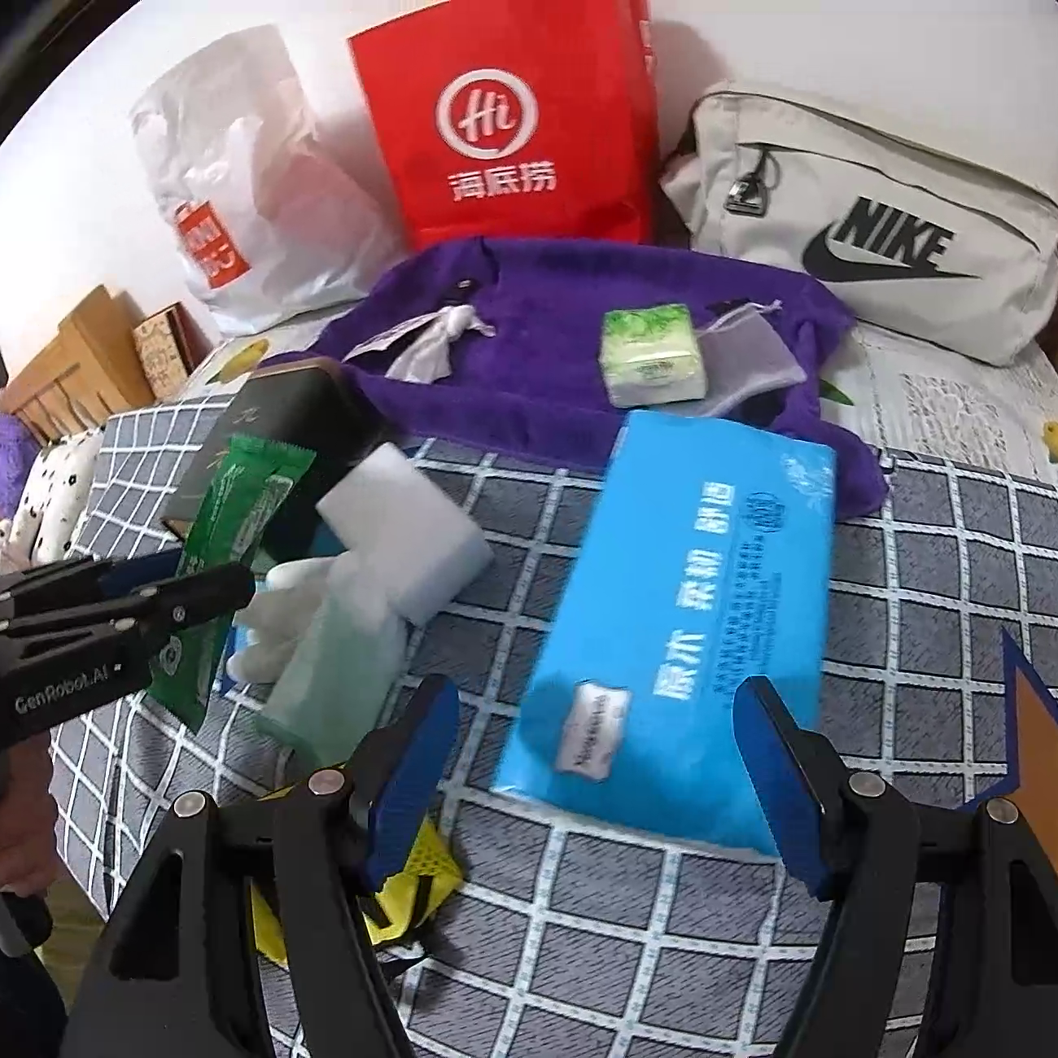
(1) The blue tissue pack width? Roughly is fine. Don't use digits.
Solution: eighty-five millimetres
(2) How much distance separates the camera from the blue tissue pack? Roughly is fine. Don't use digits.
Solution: one hundred fifty millimetres
